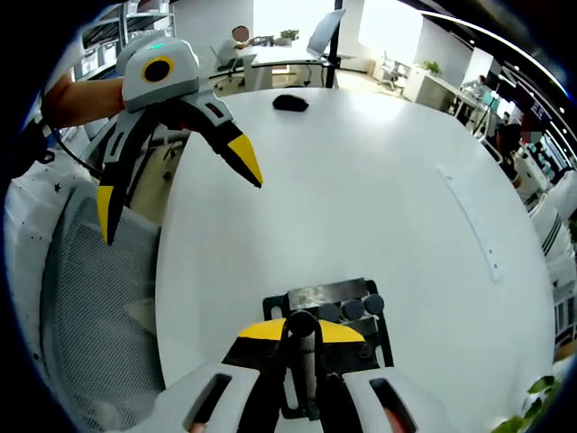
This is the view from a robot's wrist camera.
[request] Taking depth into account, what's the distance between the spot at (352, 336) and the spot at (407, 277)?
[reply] The real-world distance between the spot at (352, 336) and the spot at (407, 277) is approximately 19.3 centimeters.
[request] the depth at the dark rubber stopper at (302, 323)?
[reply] The camera sees the dark rubber stopper at (302, 323) at a depth of 11.4 centimeters.
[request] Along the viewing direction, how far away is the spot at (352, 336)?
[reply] In camera coordinates, the spot at (352, 336) has a depth of 8.2 centimeters.
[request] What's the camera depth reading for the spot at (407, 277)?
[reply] The camera depth at the spot at (407, 277) is 22.9 centimeters.
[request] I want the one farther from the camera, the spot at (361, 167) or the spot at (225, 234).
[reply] Between the spot at (225, 234) and the spot at (361, 167), the one that lies farther from the camera is the spot at (361, 167).
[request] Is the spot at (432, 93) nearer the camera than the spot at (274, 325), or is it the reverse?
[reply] Weighing the spot at (432, 93) against the spot at (274, 325) for camera distance, the nearer is the spot at (274, 325).
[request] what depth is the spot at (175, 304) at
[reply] The depth of the spot at (175, 304) is 19.8 centimeters.
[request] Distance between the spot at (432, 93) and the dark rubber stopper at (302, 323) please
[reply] The vector from the spot at (432, 93) to the dark rubber stopper at (302, 323) has a length of 422.1 centimeters.
